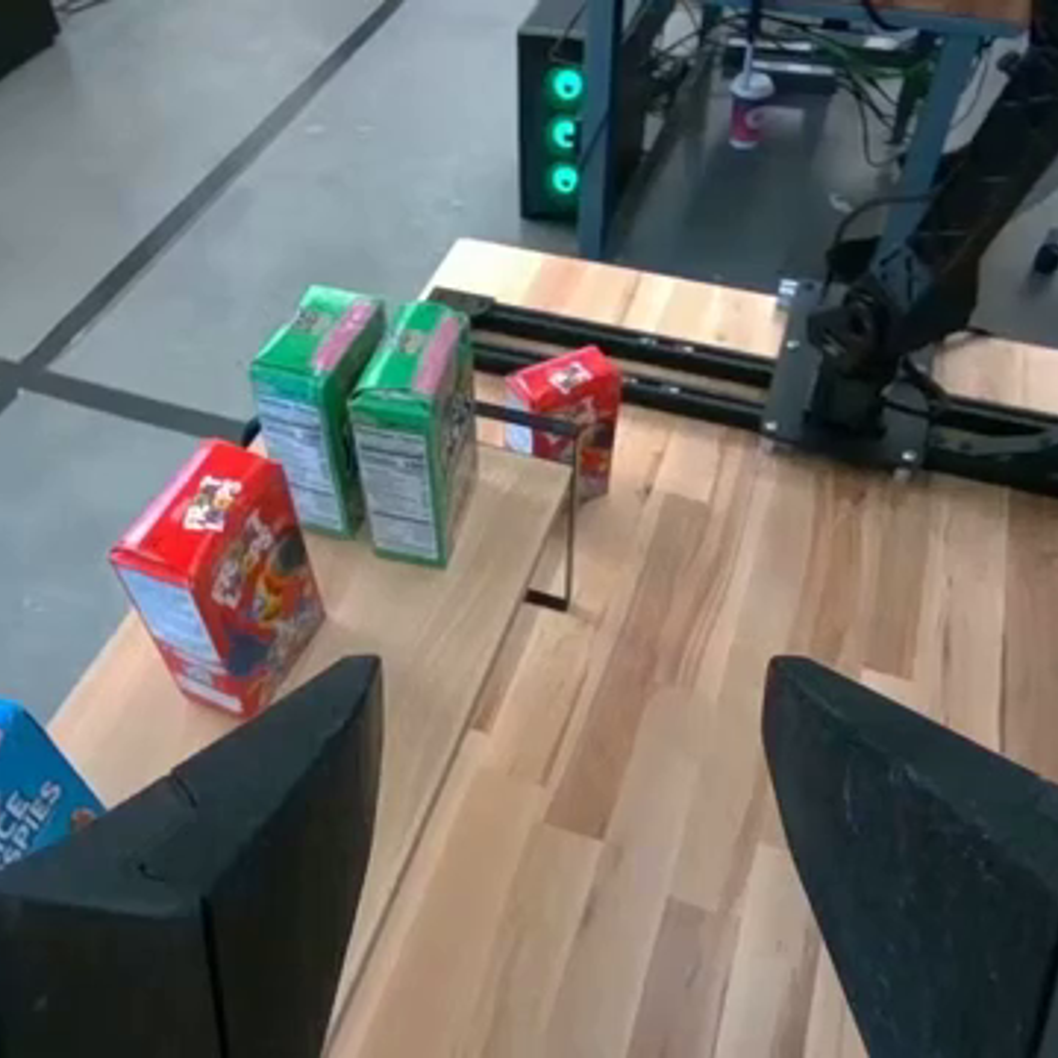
What is the true length of the green cereal box at pixel (412, 401), not its size in pixels?
a) 5 inches b) 3 inches c) 9 inches
a
How far is the green cereal box at pixel (412, 401) from me, looking through this camera?
a) 33 inches b) 63 inches c) 17 inches
c
What's the camera's distance to the red box at pixel (210, 556)?
a) 64 inches b) 31 inches c) 15 inches
c
